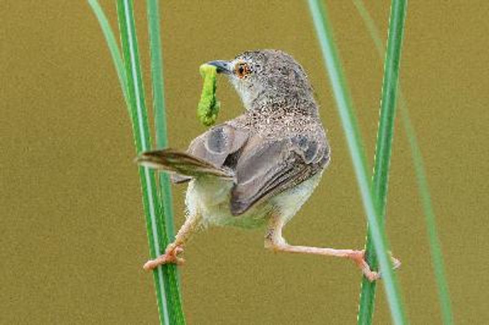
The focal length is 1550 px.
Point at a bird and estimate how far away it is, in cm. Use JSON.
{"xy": [253, 159], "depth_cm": 39.6}
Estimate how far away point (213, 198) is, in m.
0.388
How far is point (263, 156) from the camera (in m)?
0.399
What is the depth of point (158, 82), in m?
0.348
